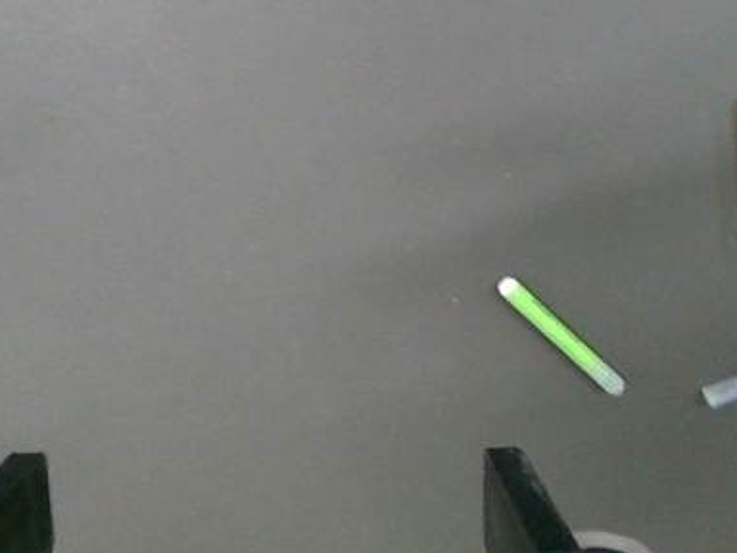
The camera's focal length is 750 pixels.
Query: How far is the marker seen at (513, 290) beyond where the jaws currently end, along the gripper axis? Use a full sentence.
Result: Ignoring sideways offset, the marker seen at (513, 290) is ahead of the fingertips along the tool axis by 39.3 centimetres.
Query: Where does the marker seen at (513, 290) sit, left or right, with respect to the gripper? Use a full sentence.
Result: For alignment with the marker seen at (513, 290), the direction of travel is right.
